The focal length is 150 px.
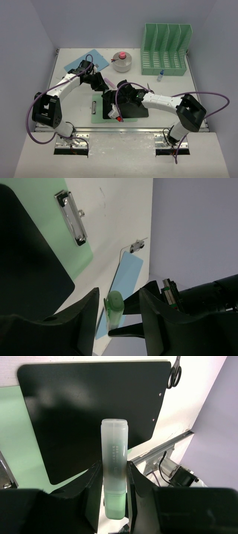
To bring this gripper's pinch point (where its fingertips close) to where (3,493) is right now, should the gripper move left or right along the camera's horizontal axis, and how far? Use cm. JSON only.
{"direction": "left", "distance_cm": 2.1}

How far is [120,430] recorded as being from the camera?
0.123 metres

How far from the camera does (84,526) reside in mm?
75

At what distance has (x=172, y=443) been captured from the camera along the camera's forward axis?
0.629m

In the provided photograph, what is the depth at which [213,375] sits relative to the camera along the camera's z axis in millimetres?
547

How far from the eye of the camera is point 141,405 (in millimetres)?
341

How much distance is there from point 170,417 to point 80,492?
477 mm

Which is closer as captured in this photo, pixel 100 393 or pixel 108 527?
pixel 100 393

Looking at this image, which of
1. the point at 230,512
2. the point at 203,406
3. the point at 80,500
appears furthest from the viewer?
the point at 203,406

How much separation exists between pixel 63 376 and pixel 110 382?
84 millimetres

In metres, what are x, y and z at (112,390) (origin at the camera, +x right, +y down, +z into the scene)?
(-0.014, -0.102, 0.263)

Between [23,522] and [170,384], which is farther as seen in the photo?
[170,384]

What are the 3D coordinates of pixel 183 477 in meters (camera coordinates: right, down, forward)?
(0.226, 0.110, 0.514)

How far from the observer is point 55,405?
0.210 meters

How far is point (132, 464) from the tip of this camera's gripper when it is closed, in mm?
29

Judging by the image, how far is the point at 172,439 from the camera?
0.633 meters

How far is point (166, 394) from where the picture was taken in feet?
1.311

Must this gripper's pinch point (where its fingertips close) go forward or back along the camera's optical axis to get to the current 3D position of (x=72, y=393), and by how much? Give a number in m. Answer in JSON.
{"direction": "forward", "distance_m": 0.067}

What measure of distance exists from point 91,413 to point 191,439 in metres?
0.673

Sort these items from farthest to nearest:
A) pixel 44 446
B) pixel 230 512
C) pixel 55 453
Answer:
pixel 55 453
pixel 44 446
pixel 230 512

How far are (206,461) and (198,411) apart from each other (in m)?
0.281

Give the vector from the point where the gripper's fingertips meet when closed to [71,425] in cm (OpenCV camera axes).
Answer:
(-7.7, -5.3, 9.7)

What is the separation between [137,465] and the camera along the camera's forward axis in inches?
19.96

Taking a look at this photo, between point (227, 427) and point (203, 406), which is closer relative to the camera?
point (227, 427)

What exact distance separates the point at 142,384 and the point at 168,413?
0.642ft

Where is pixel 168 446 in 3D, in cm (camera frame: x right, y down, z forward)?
(20.5, -0.1, 60.6)

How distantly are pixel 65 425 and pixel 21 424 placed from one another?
2.41 inches
